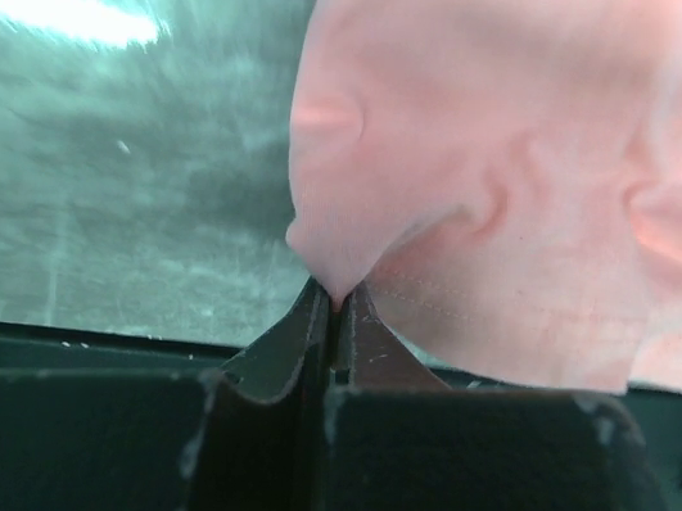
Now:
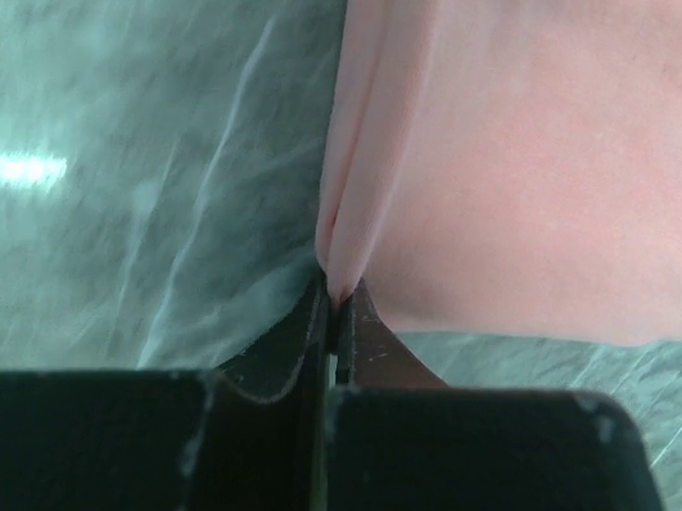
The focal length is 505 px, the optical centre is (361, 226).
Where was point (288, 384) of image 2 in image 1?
on the gripper
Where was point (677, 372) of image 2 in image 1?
out of view
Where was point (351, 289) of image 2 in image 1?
on the gripper
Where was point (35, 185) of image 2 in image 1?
out of view
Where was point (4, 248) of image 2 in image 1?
out of view
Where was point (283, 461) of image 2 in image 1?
on the gripper
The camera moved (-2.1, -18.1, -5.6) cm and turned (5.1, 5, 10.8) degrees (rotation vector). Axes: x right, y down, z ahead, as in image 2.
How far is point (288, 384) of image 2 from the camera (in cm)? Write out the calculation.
Match in image 1: it moves with the camera, so can't triangulate
Depth by eye ~ 7.1 cm
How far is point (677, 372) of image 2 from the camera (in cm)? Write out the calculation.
Match in image 1: out of view, so can't triangulate
Depth by eye ~ 24.8 cm
